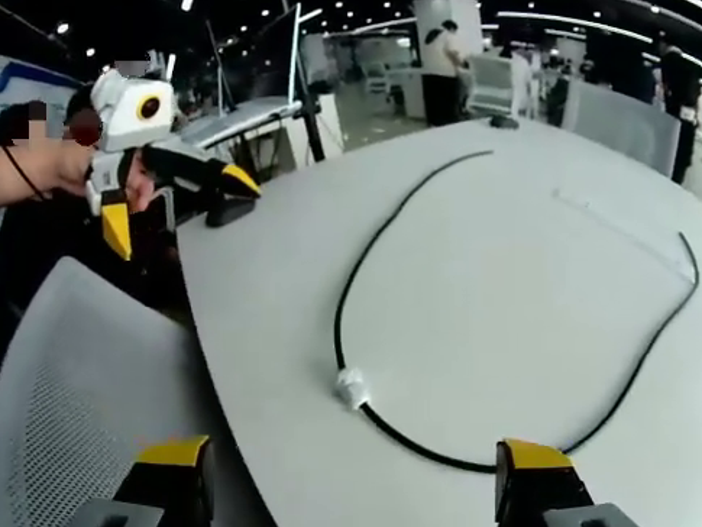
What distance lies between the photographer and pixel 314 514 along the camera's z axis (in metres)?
0.155

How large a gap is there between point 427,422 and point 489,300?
5.74 inches

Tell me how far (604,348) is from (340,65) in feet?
17.593

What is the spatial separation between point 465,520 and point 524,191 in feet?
1.629

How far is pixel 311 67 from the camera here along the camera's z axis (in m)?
4.317

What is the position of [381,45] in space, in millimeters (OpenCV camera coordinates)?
(491, -3475, 3940)

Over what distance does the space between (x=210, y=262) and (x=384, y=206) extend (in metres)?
0.278

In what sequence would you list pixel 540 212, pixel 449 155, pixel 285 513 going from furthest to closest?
pixel 449 155
pixel 540 212
pixel 285 513

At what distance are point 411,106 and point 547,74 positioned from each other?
197.3cm

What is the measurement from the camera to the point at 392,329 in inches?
11.03

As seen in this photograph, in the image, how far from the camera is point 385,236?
1.323 feet

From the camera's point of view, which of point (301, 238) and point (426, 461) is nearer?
point (426, 461)

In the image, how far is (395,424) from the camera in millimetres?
205

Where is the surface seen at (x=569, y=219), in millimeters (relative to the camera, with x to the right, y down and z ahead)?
(340, -79, 388)

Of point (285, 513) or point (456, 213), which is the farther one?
point (456, 213)

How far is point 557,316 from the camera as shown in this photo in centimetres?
25.7

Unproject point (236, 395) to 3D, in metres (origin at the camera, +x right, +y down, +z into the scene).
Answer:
(-0.103, 0.117, 0.241)

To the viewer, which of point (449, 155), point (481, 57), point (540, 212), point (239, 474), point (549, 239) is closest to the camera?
point (239, 474)

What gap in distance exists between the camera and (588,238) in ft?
1.140

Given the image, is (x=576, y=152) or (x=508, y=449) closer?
(x=508, y=449)

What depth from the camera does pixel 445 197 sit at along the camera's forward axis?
0.471 m

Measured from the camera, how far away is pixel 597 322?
23.9 cm

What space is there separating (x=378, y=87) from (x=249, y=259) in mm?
4665
